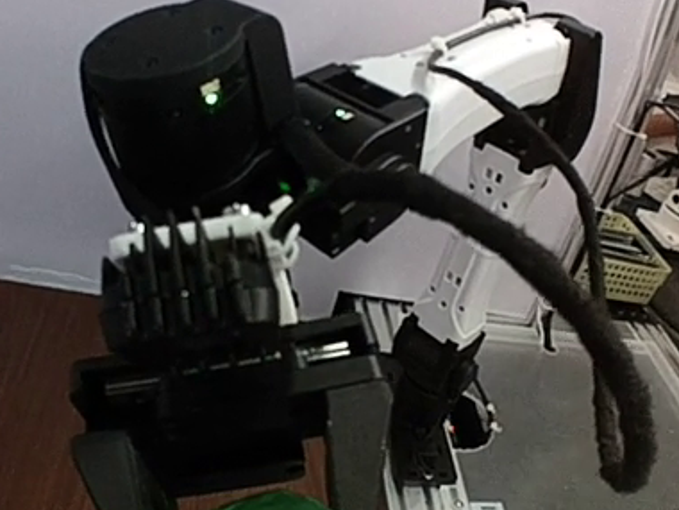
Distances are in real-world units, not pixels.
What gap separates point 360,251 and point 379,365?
636 millimetres

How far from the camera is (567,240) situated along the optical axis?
81.3 centimetres

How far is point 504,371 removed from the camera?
0.785 m

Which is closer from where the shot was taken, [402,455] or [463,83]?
[463,83]

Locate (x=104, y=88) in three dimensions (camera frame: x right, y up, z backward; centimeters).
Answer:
(-7.4, 5.4, -17.7)

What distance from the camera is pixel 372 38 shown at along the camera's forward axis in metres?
0.642

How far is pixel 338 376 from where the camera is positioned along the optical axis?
0.177 metres

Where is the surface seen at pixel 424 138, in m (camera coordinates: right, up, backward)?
(0.042, 0.057, -0.292)

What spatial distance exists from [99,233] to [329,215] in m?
0.571

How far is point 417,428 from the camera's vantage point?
0.638 metres

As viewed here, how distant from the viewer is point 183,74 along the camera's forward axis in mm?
175

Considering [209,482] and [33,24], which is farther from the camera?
[33,24]

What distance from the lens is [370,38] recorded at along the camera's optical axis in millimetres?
642

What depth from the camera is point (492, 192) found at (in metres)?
0.495

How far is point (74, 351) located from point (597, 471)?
25.08 inches

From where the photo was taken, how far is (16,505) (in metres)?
0.453

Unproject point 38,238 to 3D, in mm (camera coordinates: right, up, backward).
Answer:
(-400, 21, -731)

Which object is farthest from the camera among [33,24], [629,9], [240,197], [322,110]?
[629,9]

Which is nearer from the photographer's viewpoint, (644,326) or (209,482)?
(209,482)

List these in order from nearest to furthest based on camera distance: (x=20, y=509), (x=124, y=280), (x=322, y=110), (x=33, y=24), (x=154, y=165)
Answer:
(x=124, y=280) → (x=154, y=165) → (x=322, y=110) → (x=20, y=509) → (x=33, y=24)

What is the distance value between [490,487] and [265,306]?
580 mm

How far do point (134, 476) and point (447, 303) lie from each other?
0.422 metres

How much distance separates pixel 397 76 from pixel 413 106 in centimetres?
3.3
